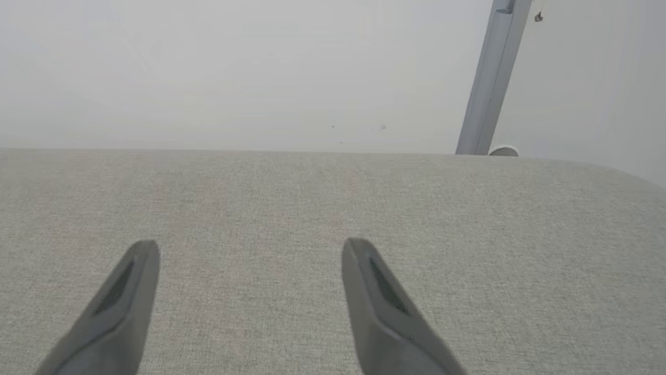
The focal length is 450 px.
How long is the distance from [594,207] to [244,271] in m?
0.29

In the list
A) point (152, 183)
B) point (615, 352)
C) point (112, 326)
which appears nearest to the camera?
point (112, 326)

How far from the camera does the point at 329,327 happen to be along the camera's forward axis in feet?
0.88

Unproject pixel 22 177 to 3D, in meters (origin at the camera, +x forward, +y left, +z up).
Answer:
(0.368, 0.279, 0.008)

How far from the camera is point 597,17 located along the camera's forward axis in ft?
2.14

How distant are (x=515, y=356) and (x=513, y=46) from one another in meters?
0.50

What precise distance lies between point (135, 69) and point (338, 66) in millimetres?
260

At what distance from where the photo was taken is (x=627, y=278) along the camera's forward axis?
1.114 ft

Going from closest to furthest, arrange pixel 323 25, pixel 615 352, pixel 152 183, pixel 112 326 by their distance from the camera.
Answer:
pixel 112 326, pixel 615 352, pixel 152 183, pixel 323 25

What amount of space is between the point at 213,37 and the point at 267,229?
1.038ft

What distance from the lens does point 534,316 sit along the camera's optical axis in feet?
0.98

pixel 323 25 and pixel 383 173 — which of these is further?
pixel 323 25

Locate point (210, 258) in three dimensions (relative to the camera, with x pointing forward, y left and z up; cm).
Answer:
(30.2, 8.2, -4.9)

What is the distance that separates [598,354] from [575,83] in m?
0.52

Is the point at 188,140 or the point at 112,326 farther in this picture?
the point at 188,140

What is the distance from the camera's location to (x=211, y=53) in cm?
55.3

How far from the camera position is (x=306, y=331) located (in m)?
0.26

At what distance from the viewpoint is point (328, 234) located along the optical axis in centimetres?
33.6

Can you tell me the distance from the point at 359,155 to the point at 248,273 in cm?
20.0

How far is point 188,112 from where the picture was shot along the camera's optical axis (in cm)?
59.0

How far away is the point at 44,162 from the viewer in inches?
15.54

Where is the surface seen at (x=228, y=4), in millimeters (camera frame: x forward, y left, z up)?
(524, 122, 219)

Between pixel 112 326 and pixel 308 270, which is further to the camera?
pixel 308 270
